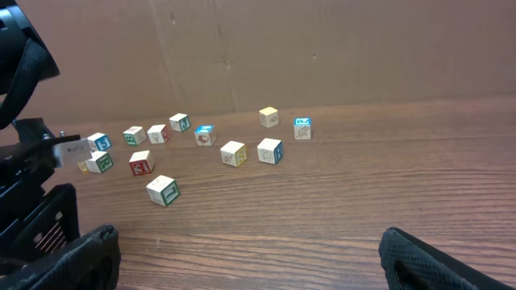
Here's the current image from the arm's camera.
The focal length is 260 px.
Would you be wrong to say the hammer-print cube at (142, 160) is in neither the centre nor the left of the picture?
yes

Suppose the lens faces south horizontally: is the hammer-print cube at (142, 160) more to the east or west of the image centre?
east

